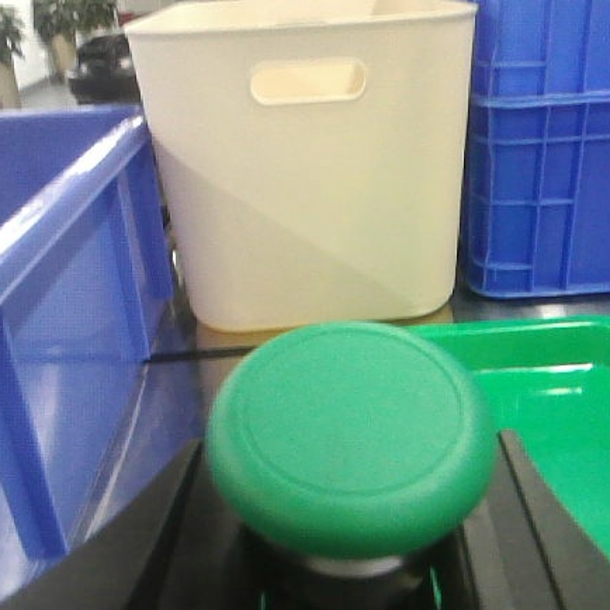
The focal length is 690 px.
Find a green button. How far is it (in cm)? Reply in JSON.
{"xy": [352, 439], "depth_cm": 8.3}
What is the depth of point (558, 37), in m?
0.499
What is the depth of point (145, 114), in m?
0.498
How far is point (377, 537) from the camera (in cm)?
7.6
